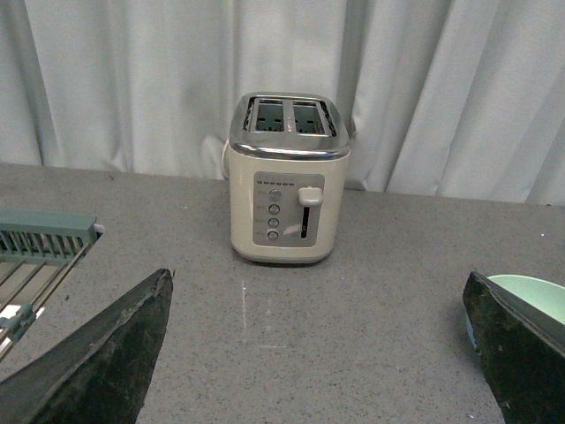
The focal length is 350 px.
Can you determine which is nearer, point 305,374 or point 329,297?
point 305,374

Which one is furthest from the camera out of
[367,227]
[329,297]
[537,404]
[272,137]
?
[367,227]

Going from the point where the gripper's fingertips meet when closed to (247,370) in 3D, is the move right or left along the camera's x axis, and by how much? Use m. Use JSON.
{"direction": "left", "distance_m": 0.046}

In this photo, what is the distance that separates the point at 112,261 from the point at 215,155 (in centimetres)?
28.9

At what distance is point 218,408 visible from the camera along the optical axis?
1.067ft

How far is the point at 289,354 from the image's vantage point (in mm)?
379

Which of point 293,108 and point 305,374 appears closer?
point 305,374

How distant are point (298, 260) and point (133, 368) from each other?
1.336ft

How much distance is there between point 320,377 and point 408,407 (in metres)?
0.09

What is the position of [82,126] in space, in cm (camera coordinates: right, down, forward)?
(-37.6, -17.0, 65.9)

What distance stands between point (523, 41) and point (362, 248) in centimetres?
41.0

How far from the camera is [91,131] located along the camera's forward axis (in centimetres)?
66.3

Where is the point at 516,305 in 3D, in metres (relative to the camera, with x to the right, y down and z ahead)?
(0.054, 0.020, 0.081)

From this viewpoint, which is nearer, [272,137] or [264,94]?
[272,137]

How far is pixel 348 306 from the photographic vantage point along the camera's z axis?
44.4 centimetres

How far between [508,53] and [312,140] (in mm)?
393

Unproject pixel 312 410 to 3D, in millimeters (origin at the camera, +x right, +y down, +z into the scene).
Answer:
(28, 181, 329)

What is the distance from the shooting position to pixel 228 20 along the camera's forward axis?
1.847ft

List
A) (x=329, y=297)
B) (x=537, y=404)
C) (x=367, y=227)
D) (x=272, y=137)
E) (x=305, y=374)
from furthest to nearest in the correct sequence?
(x=367, y=227), (x=329, y=297), (x=272, y=137), (x=305, y=374), (x=537, y=404)

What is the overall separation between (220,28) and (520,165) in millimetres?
599

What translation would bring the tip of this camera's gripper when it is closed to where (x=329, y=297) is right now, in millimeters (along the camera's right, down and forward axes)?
(51, 85, 354)

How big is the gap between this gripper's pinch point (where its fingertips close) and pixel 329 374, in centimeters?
29.9

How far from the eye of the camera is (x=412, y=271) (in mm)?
509

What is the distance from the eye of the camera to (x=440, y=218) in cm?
64.4

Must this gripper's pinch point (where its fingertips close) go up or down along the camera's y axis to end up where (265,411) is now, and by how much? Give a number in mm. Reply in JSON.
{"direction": "down", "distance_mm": 162}

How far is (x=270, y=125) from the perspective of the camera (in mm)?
485

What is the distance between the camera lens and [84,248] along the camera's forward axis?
0.56 m
